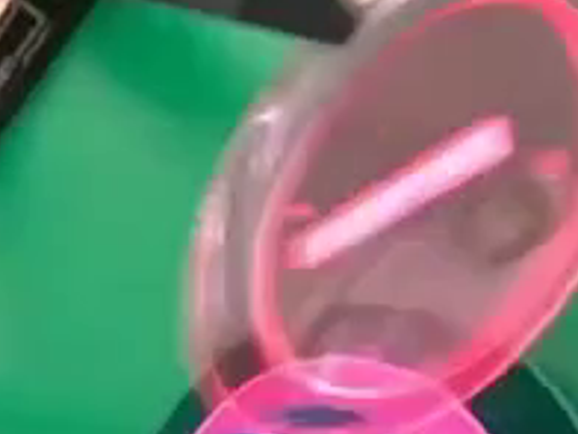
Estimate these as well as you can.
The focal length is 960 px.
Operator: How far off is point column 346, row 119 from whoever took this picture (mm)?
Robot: 289mm
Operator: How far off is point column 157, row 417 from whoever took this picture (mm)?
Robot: 534mm
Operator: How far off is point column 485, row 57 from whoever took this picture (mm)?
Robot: 264mm
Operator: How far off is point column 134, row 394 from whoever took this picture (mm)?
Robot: 552mm
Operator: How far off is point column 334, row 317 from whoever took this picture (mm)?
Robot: 249mm
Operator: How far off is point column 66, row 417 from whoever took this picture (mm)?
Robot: 577mm
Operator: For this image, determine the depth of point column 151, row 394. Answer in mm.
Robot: 544mm
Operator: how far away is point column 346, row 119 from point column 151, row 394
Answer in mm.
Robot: 301mm
